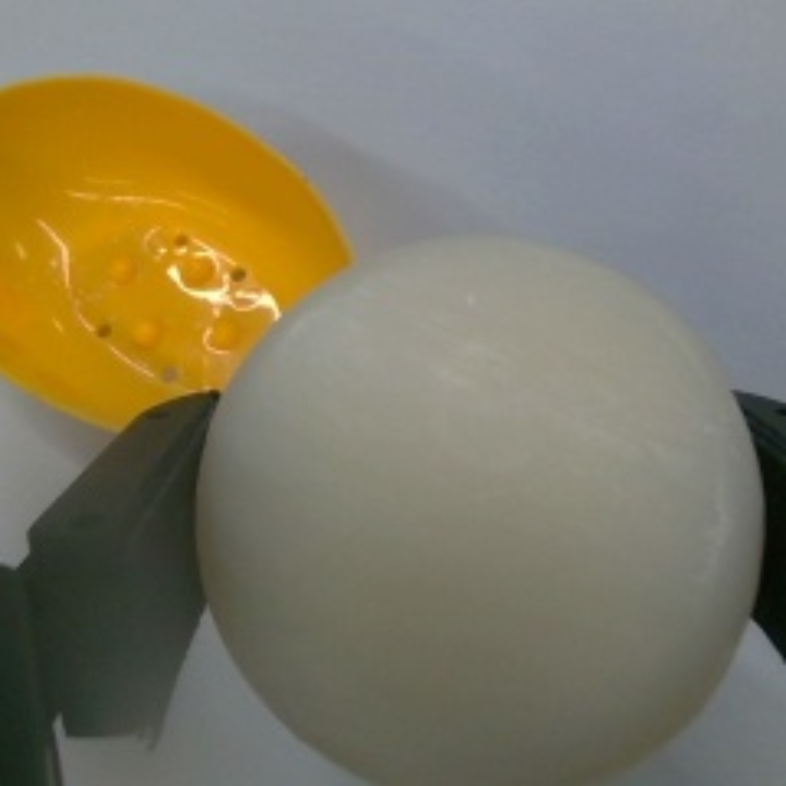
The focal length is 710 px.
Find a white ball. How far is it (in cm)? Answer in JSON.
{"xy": [483, 505], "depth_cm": 7.1}
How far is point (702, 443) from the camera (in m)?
0.075
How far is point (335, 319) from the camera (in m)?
0.079
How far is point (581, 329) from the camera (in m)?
0.077
